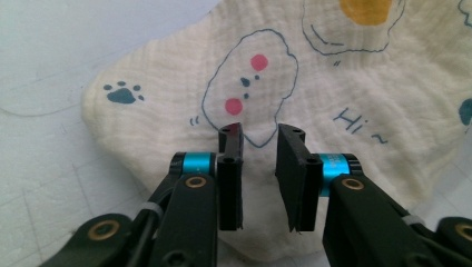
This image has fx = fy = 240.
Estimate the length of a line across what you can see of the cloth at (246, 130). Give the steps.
Physical size: about 16.1 cm
Edges: (90, 130), (465, 130)
Size in the image = 465 - 90 = 375 px
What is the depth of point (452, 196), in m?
0.113
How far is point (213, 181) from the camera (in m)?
0.070
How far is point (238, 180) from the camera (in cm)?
7.3
